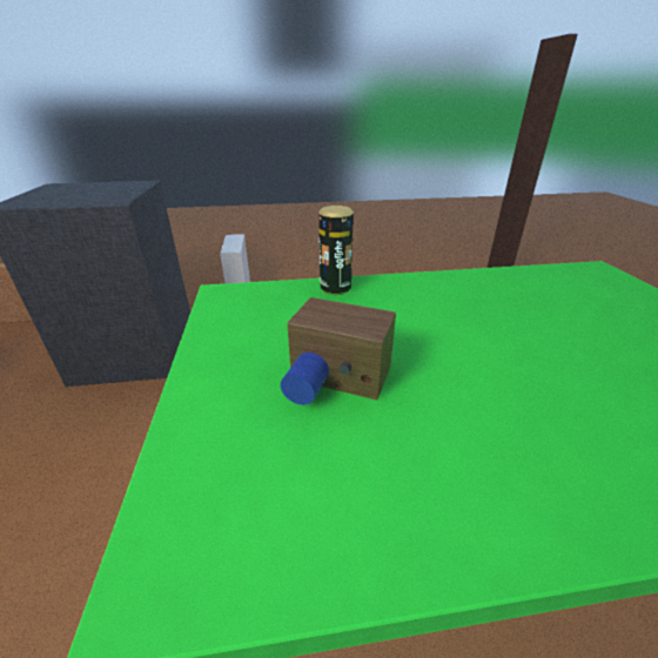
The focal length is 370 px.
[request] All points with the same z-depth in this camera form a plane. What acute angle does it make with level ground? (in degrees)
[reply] 58
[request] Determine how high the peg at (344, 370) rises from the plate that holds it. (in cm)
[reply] 0.8
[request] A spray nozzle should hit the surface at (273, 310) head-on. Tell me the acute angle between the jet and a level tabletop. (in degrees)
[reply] 90
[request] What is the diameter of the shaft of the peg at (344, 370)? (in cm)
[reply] 1.2
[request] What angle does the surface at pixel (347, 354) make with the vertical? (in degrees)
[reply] 0
